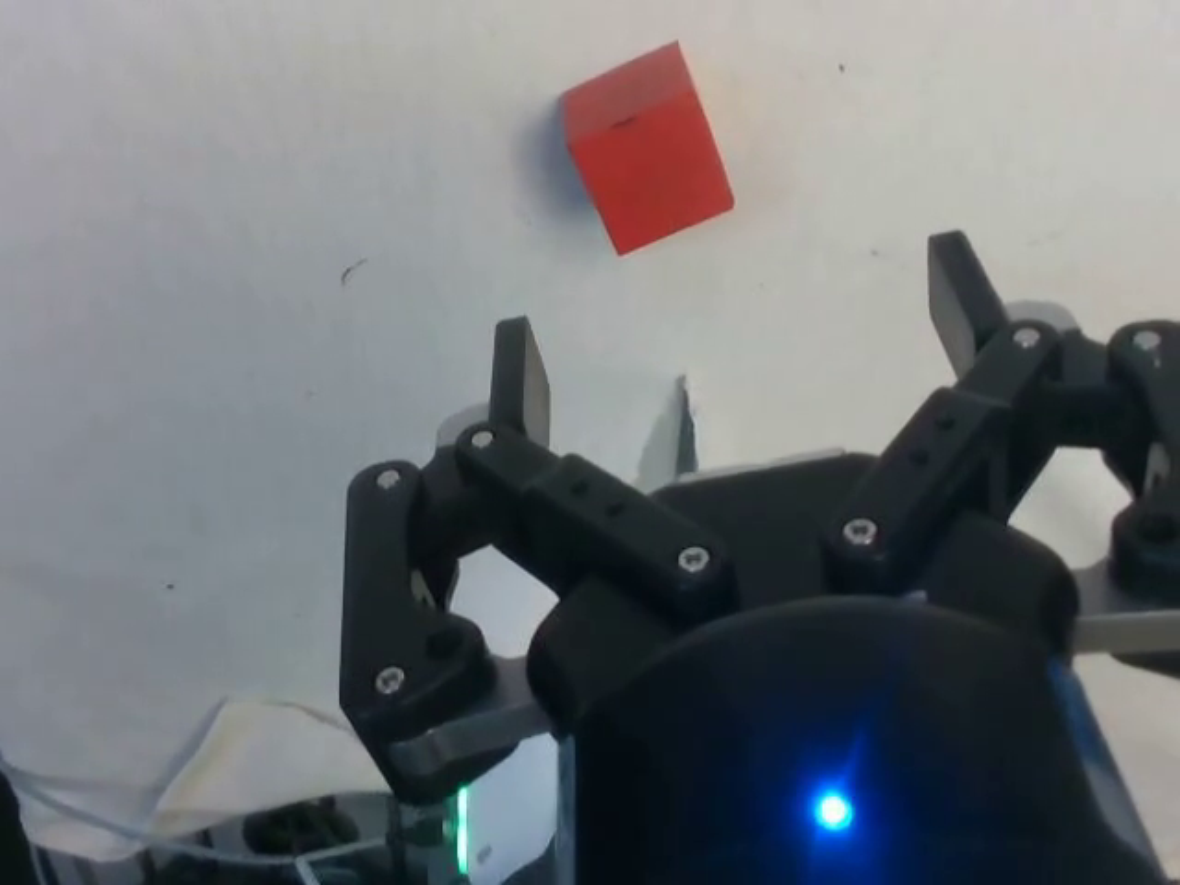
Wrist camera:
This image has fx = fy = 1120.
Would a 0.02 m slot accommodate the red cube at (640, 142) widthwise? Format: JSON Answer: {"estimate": false}
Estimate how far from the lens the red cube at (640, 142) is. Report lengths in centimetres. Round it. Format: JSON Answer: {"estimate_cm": 40}
